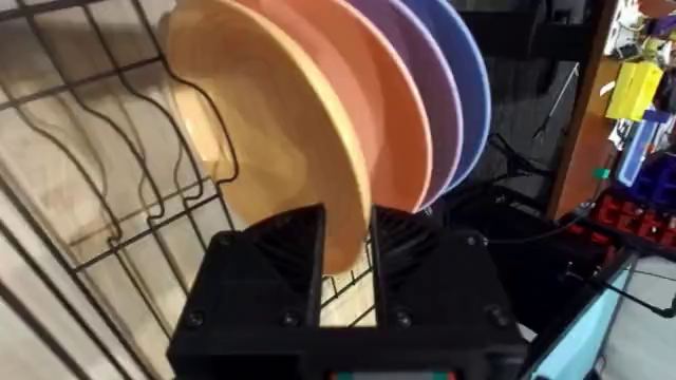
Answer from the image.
The range offset of the surface at (536, 152) beyond the surface at (424, 228) is 88.6 inches.
Between the surface at (189, 166) and the surface at (611, 201), the one that lies farther from the camera is the surface at (611, 201).
The distance between the lens and the surface at (187, 330) is 4.4 inches.
The surface at (264, 88) is at a depth of 8.0 inches.
In this image, the depth of the surface at (77, 276) is roughly 10.8 inches.
The segment joining the surface at (77, 276) and the surface at (264, 88) has a length of 7.9 inches.
